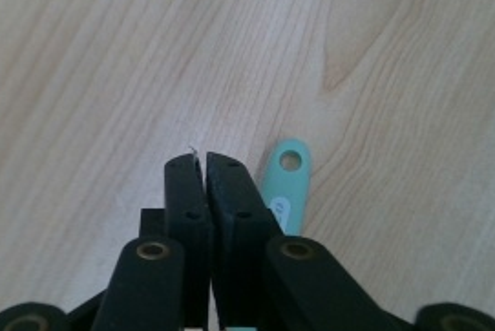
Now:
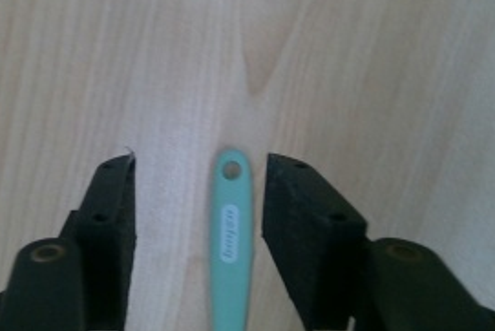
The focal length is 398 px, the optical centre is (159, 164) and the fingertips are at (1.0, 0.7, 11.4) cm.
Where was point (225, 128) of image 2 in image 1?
[289, 119]
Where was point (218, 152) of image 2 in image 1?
[276, 143]
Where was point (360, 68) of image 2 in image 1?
[450, 85]
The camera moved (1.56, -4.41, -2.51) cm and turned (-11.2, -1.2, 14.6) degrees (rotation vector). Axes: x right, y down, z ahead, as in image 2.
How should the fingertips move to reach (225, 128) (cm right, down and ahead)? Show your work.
In image 1: (289, 119)
Lens distortion: small
Corrected for the turn = (289, 119) rotated by (11.2, 1.2, -14.6) degrees = (278, 3)
Shift in y = 3 − 128 = -125 px
Pixels from centre = 3 − 164 = -161 px
Depth = (focal length × move down − pixels from centre × move ahead) ÷ shift = (398 × (-4.41) − (-161) × (-2.51)) ÷ (-125) = (-1755.18 − 404.11) ÷ (-125) = -2159.29 ÷ (-125) = 17.3 cm
Right of the camera = (x − centre x) × depth ÷ focal length = (225 − 159) × 17.3 ÷ 398 = 2.9 cm
Down from the camera = (y − centre y) × depth ÷ focal length = (128 − 164) × 17.3 ÷ 398 = -1.6 cm
Offset = (right, down, depth) − fingertips = (2.9, -1.6, 17.3) − (1.0, 0.7, 11.4) = (1.9, -2.3, 5.9) cm
Is that point where the fingertips would close? no
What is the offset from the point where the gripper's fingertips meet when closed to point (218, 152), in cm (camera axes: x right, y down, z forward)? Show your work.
In image 1: (276, 143)
Lens distortion: small
Corrected for the turn = (276, 143) rotated by (11.2, 1.2, -14.6) degrees = (270, 32)
Shift in y = 32 − 152 = -120 px
Pixels from centre = 32 − 164 = -132 px
Depth = (focal length × move down − pixels from centre × move ahead) ÷ shift = (398 × (-4.41) − (-132) × (-2.51)) ÷ (-120) = (-1755.18 − 331.32) ÷ (-120) = -2086.5 ÷ (-120) = 17.4 cm
Right of the camera = (x − centre x) × depth ÷ focal length = (218 − 159) × 17.4 ÷ 398 = 2.6 cm
Down from the camera = (y − centre y) × depth ÷ focal length = (152 − 164) × 17.4 ÷ 398 = -0.5 cm
Offset = (right, down, depth) − fingertips = (2.6, -0.5, 17.4) − (1.0, 0.7, 11.4) = (1.6, -1.2, 6.0) cm
Is that point where the fingertips would close? no
